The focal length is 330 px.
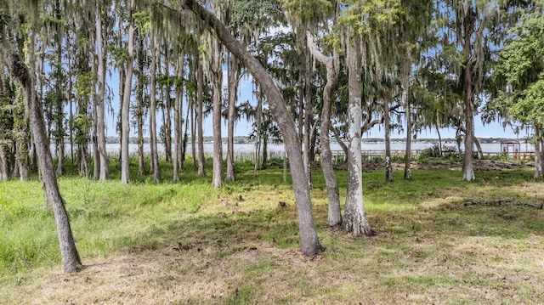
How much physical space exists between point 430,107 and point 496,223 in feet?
34.5

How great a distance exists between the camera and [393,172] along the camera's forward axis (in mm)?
21797

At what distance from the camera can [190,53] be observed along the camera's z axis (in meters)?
16.3

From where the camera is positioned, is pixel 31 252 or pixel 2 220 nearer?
pixel 31 252

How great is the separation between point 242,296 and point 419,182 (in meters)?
14.1

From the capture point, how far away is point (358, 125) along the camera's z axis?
7.09 meters

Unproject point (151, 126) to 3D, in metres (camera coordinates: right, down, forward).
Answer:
(-6.35, -1.39, 17.36)

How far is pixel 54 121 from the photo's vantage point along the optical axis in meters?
20.5

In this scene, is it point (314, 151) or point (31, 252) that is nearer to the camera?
point (31, 252)

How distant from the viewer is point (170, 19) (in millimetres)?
6059

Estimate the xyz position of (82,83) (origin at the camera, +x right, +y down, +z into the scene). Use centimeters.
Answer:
(-842, -305, 1458)

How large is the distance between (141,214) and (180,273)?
4.82m

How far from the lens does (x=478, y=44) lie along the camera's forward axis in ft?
48.9

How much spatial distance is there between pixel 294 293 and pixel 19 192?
37.5 ft

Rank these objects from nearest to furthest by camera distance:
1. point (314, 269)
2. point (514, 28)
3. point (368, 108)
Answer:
1. point (314, 269)
2. point (514, 28)
3. point (368, 108)

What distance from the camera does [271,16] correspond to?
13.7m

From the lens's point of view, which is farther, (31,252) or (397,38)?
(397,38)

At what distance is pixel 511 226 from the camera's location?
762 centimetres

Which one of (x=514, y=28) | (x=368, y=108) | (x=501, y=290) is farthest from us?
(x=368, y=108)

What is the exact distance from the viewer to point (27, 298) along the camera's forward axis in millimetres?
4211

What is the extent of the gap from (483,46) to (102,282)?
701 inches

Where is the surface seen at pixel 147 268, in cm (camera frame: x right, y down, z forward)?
(-198, 184, 523)

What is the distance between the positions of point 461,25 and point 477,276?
50.4ft
